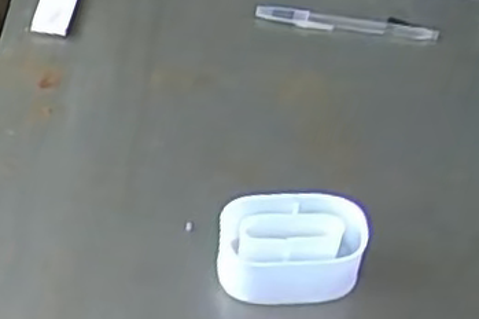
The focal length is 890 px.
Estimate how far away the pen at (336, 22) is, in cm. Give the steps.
Edge pixels: (255, 13), (439, 34)
True size across the line of sight ≈ 14.4 cm
Size in the image = √((439 − 255)² + (34 − 13)²) = 185 px
Depth = focal length × true size / size in the image = 890 × 14.4 / 185 = 69.3 cm
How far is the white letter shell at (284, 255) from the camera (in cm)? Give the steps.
Edge pixels: (217, 246), (367, 246)
True size across the line of sight ≈ 9.0 cm
Size in the image = 367 − 217 = 150 px
Depth = focal length × true size / size in the image = 890 × 9.0 / 150 = 53.4 cm
